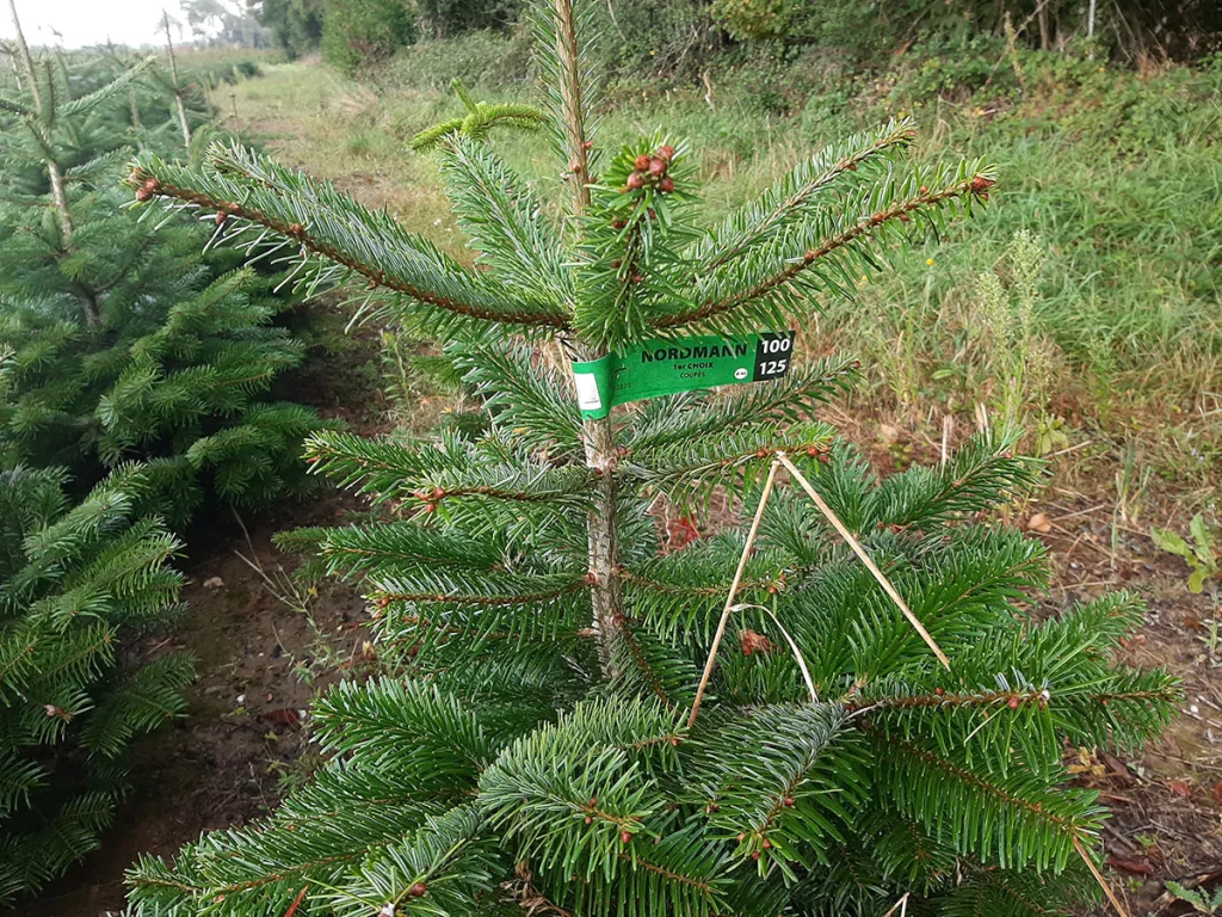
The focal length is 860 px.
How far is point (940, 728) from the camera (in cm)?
38.2
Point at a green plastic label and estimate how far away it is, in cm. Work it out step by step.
Location: (678, 368)
Endpoints: (578, 388), (791, 346)
Size in the image = sqrt((791 - 578)^2 + (388 - 346)^2) = 217 px
Actual size: about 10.7 cm
Distance = focal length * actual size / size in the image = 860 * 10.7 / 217 = 42.4 cm
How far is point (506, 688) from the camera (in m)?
0.498
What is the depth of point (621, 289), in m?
0.342
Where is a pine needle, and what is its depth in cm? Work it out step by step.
Location: (732, 592)
Endpoints: (689, 726), (778, 453)
Size in the image = sqrt((778 - 689)^2 + (726 - 453)^2) = 287 px
Actual size: about 13.3 cm
Distance = focal length * actual size / size in the image = 860 * 13.3 / 287 = 39.9 cm
